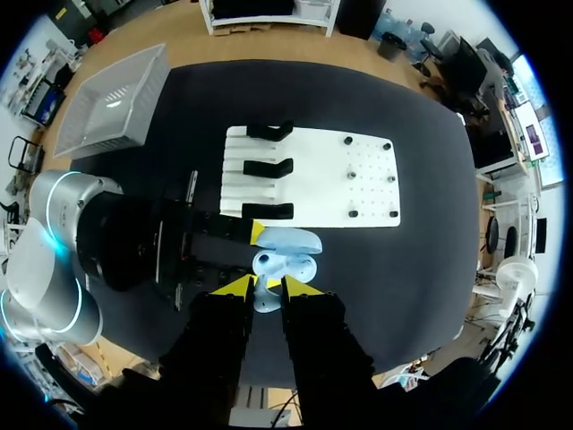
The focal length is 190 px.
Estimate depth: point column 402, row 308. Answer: 26.6 centimetres
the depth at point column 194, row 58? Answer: 112.7 centimetres
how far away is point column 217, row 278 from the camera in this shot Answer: 15.1 centimetres
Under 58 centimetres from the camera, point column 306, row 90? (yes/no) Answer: Yes
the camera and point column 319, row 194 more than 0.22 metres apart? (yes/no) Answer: Yes
